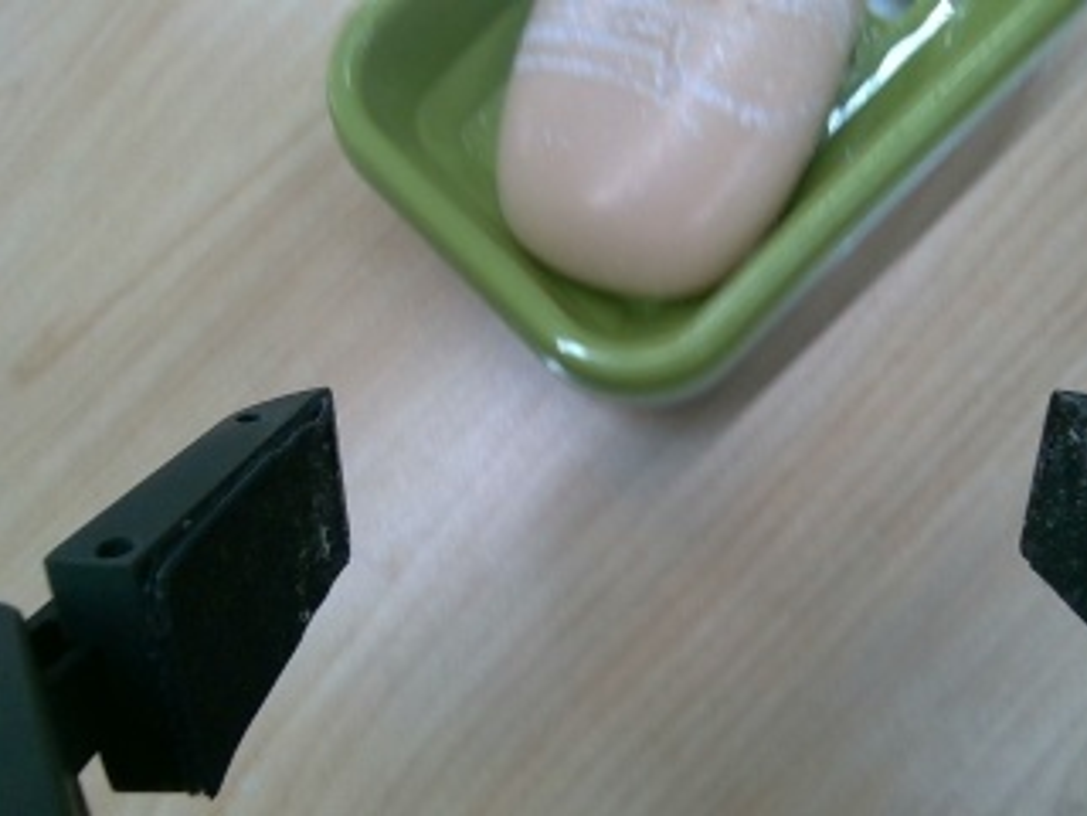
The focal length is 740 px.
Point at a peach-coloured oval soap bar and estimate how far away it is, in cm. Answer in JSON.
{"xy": [670, 93], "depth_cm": 12.4}
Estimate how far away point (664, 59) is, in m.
0.125
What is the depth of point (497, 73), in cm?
15.3
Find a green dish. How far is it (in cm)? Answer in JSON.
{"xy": [419, 66], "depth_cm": 14.3}
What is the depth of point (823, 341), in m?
0.152
